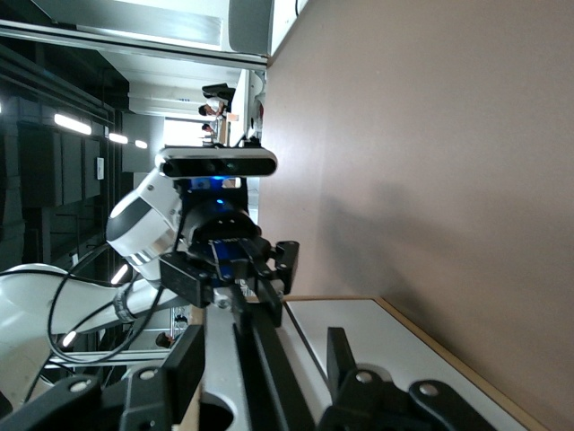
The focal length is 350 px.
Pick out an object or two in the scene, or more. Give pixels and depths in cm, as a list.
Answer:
- handle (269,368): 17.8 cm

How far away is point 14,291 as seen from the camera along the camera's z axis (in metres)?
0.48

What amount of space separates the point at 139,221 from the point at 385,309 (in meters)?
0.30

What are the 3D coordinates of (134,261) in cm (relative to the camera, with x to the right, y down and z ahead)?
(-19.8, 5.7, 44.0)

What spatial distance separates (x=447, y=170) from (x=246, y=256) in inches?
7.24

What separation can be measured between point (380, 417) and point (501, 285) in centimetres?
17.4

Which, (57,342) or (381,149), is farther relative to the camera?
(57,342)

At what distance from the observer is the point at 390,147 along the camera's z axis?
0.38 meters

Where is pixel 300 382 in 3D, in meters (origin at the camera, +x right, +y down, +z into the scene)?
(0.007, 0.106, 0.221)

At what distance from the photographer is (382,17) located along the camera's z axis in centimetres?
41.2

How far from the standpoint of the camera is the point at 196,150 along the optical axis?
327 mm

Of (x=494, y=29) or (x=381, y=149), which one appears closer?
(x=494, y=29)

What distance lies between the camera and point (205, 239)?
321mm

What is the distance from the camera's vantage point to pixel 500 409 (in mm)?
212

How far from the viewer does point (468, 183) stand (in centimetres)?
26.4

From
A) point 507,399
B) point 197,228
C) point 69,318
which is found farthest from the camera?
point 69,318

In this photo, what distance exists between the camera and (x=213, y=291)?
26.3cm

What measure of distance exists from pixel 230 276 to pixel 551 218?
0.697ft
